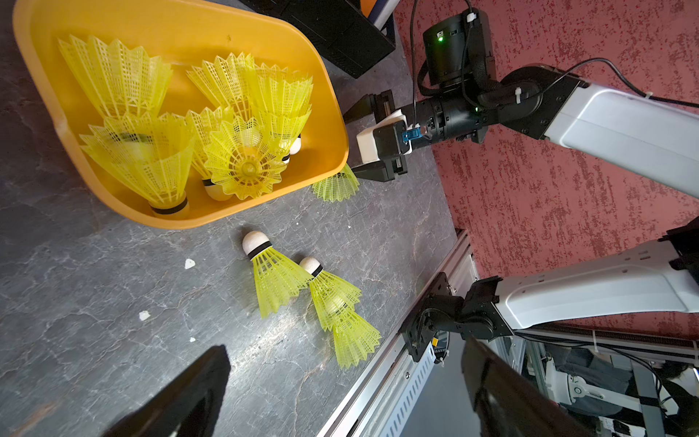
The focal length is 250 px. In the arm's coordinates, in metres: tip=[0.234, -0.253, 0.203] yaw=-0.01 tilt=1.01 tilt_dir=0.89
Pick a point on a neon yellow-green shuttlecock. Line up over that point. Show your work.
Neon yellow-green shuttlecock: at (122, 78)
Spot straight below the gripper: (199, 315)
Gap right in the image ≈ -0.085 m
Gap up in the image ≈ 0.158 m
Image right, in the arm's axes = (cos(yaw), sin(yaw)) = (cos(-0.01), sin(-0.01)) = (1.000, -0.010)
Image up, in the arm's axes = (-sin(yaw), cos(yaw)) = (0.010, 1.000)
Move = gap right × image right + gap up × image up = -0.085 × (1.000, -0.010) + 0.158 × (0.010, 1.000) = (-0.083, 0.159) m
Target = tip + move = (0.234, -0.253) + (-0.083, 0.159) = (0.151, -0.094) m
Distance to move = √((-0.083)² + 0.159²) = 0.179 m
Lined up to begin with (within 0.02 m)? 0.179 ≥ 0.02, so no
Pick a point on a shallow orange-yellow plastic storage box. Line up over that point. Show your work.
Shallow orange-yellow plastic storage box: at (185, 31)
Spot straight below the gripper: (199, 315)
Gap right in the image ≈ -0.054 m
Gap up in the image ≈ 0.229 m
Image right, in the arm's axes = (cos(yaw), sin(yaw)) = (cos(-0.01), sin(-0.01)) = (1.000, -0.010)
Image up, in the arm's axes = (-sin(yaw), cos(yaw)) = (0.010, 1.000)
Move = gap right × image right + gap up × image up = -0.054 × (1.000, -0.010) + 0.229 × (0.010, 1.000) = (-0.052, 0.230) m
Target = tip + move = (0.234, -0.253) + (-0.052, 0.230) = (0.182, -0.023) m
Distance to move = √((-0.052)² + 0.230²) = 0.236 m
Lined up to begin with (within 0.02 m)? 0.236 ≥ 0.02, so no
